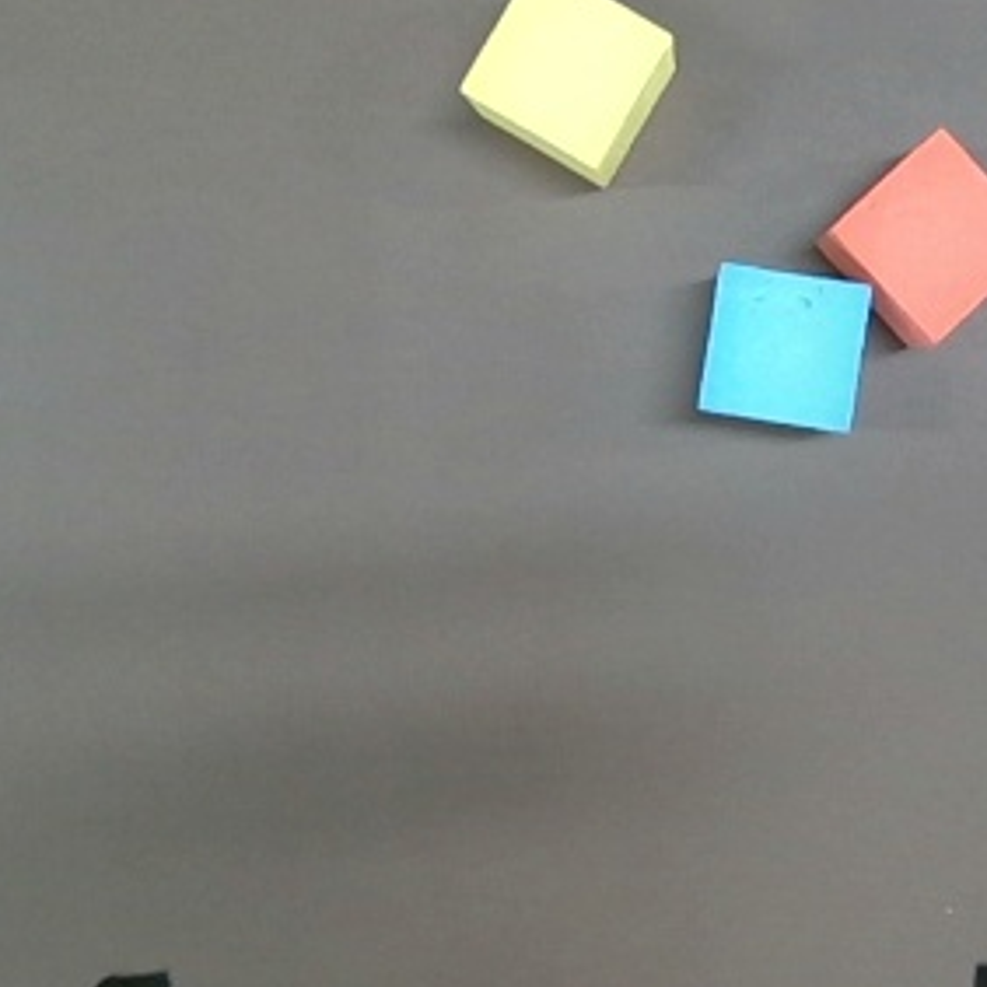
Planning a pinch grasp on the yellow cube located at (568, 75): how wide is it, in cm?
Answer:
6.6 cm.
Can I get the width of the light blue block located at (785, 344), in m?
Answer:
0.062 m.
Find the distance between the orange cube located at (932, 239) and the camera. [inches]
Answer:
20.7 in.
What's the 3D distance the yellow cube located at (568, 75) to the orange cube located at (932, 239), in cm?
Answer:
15.4 cm.
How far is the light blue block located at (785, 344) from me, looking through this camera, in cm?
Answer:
53.2 cm.
